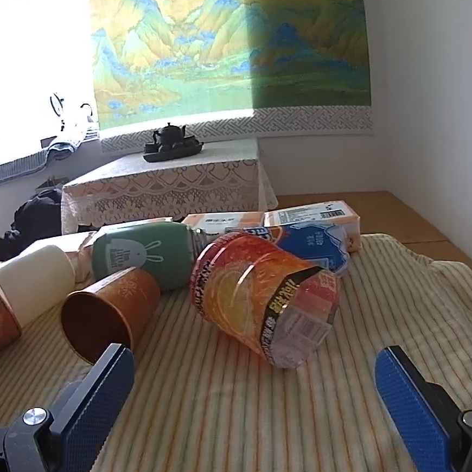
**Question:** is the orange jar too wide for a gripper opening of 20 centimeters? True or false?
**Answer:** false

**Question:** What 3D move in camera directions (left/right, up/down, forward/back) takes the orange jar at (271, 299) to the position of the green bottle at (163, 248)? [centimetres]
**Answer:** left 10 centimeters, then up 4 centimeters, then forward 11 centimeters

